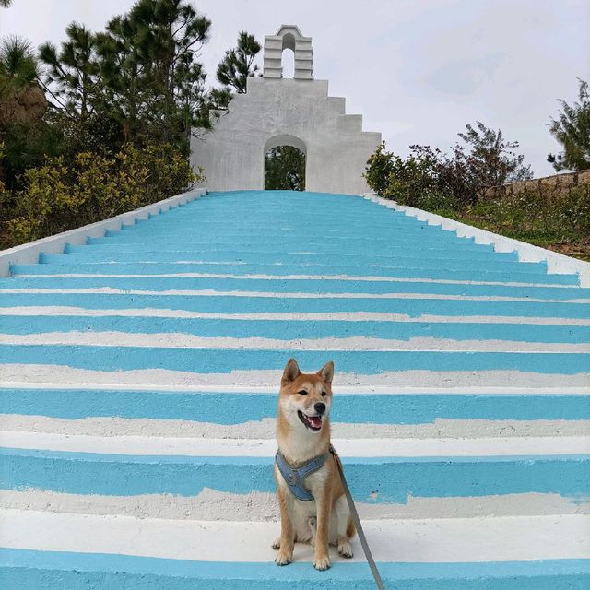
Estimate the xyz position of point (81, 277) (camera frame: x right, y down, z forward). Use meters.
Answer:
(-1.98, -0.16, 5.11)

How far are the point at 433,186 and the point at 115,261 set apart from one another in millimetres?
7831

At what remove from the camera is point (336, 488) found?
2375 mm

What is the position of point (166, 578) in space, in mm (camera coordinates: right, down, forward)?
(-513, 1130, 2199)

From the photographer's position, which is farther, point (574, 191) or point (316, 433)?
point (574, 191)

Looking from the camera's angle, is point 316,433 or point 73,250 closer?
point 316,433

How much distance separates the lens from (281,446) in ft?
7.68

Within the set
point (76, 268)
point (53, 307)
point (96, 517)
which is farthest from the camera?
point (76, 268)

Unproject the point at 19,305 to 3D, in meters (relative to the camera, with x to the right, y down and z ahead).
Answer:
(-2.32, 0.09, 4.64)

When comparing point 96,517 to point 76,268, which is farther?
point 76,268

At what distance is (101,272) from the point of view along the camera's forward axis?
5.45 meters

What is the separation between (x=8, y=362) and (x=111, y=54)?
11728 mm

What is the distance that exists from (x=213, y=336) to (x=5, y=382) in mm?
1411

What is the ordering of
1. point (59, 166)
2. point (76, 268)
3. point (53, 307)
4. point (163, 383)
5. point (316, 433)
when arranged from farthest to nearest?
point (59, 166) > point (76, 268) > point (53, 307) > point (163, 383) > point (316, 433)

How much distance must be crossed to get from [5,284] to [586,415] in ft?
15.7

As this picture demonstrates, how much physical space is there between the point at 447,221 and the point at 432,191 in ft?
10.4

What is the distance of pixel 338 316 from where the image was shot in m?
4.40

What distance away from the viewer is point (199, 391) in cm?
329

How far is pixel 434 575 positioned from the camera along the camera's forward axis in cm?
224

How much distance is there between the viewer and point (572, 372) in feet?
12.6

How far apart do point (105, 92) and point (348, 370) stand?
11.5 meters

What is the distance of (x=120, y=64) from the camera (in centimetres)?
1382

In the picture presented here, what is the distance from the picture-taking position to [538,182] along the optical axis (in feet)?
37.2
